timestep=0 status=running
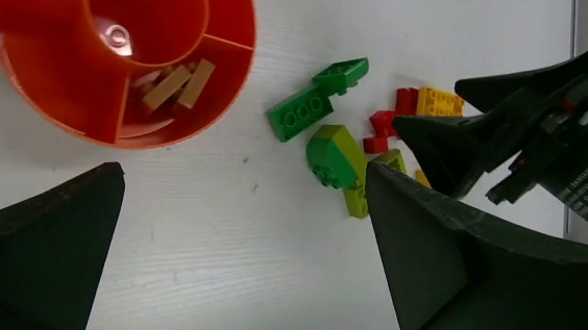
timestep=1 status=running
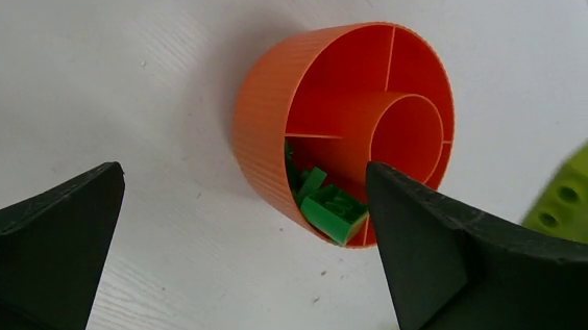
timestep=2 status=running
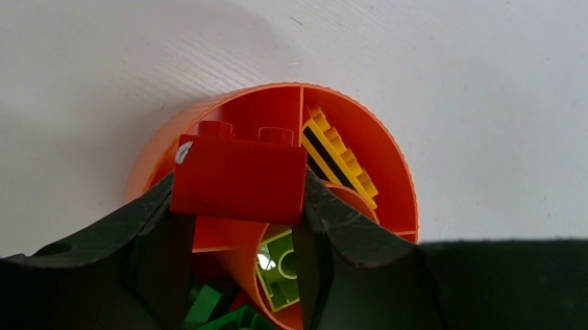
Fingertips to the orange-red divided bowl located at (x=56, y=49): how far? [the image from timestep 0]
0.191 meters from the fingertips.

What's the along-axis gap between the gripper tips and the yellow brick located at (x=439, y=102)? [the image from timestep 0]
Approx. 0.209 meters.

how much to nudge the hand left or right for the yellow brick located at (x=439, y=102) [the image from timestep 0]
0.199 meters to the right, roughly.

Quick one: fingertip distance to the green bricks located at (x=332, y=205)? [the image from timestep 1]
The gap is 0.117 meters.

